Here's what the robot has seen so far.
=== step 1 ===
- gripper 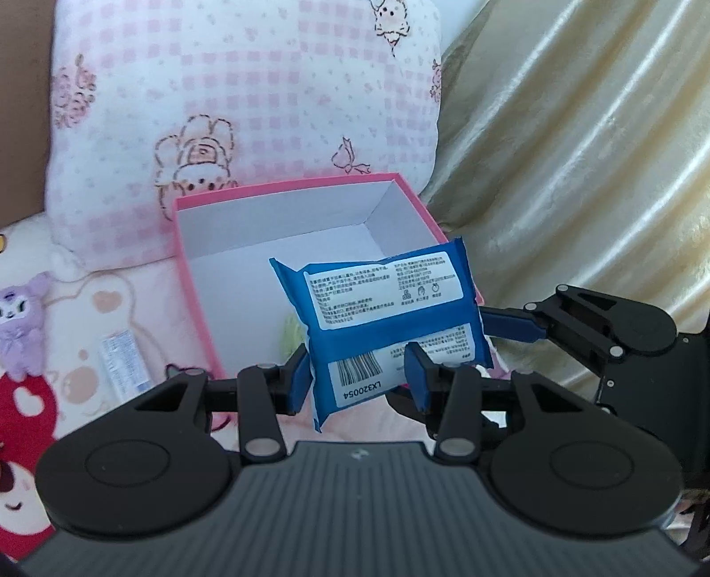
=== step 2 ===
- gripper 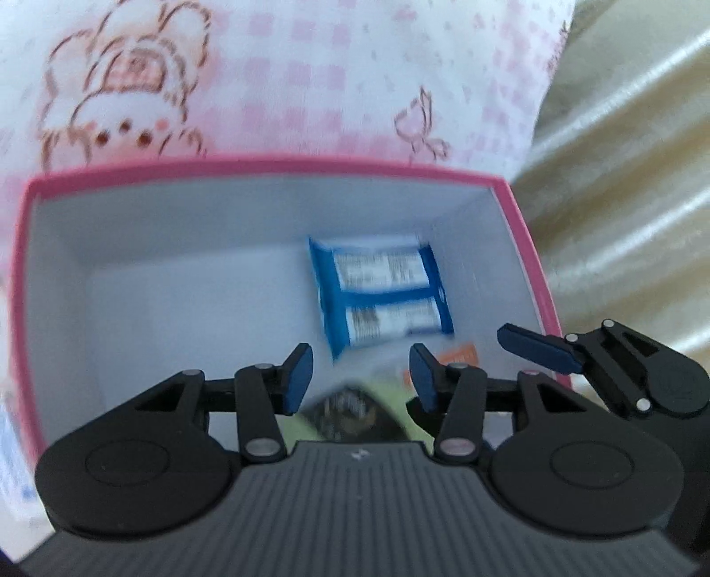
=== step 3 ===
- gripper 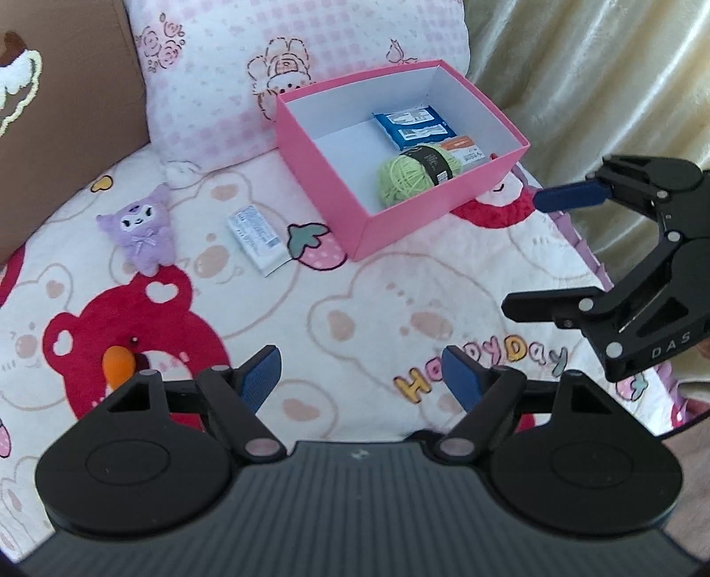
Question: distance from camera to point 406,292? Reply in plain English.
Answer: 40.1 centimeters from the camera.

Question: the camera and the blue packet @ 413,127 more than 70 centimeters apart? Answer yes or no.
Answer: No

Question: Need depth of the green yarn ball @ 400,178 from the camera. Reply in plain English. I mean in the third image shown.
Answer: 38.2 centimeters or so.

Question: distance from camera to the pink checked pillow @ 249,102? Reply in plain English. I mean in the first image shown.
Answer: Estimated at 33.5 centimeters.

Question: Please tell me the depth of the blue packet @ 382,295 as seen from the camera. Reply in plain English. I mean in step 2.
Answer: 24.3 centimeters from the camera.

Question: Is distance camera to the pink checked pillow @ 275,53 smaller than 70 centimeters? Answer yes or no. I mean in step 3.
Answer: Yes

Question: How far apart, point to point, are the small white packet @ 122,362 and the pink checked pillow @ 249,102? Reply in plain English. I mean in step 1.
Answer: Around 31.3 centimeters, point to point.

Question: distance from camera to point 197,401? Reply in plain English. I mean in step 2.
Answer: 7.5 centimeters or so.

